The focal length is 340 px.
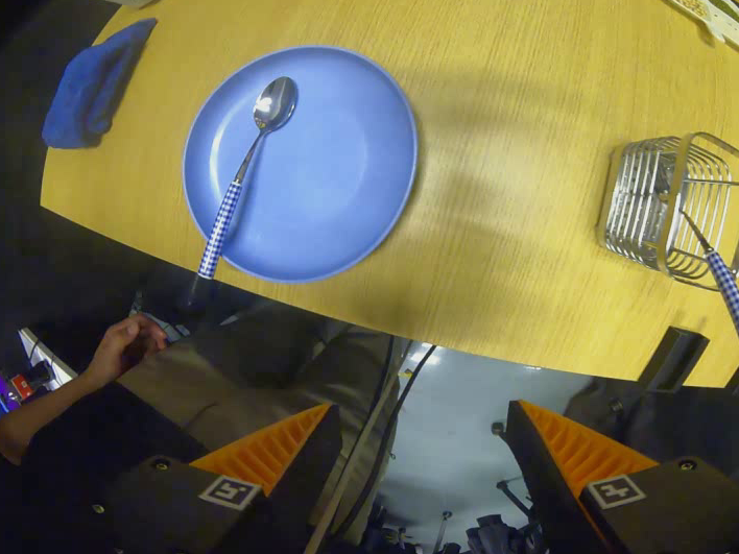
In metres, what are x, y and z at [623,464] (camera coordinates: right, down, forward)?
(0.075, 0.071, 0.066)

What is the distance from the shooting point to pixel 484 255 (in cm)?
23.6

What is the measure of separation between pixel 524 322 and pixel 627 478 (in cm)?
19.8

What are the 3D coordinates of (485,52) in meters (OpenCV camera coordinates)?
(0.079, -0.199, 0.190)

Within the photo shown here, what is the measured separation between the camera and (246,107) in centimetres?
23.7

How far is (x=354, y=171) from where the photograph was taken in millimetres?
233

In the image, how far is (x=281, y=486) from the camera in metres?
0.08

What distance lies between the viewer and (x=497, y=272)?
23.8cm

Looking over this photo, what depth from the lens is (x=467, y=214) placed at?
23.1cm

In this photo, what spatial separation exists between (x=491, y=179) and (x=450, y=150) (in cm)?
3.9

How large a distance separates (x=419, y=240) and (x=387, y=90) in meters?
0.13

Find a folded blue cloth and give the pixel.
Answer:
[94,87]

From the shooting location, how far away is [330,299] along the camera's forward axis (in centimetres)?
27.5

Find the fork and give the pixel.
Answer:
[725,290]

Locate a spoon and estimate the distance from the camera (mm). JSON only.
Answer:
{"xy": [246, 165], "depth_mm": 241}

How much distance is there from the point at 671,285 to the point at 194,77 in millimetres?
519

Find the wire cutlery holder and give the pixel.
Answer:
(673, 196)

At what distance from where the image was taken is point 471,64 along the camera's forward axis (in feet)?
0.65

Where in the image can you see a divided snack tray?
[702,1]

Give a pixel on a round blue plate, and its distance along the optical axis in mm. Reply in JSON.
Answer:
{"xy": [339, 170], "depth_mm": 236}
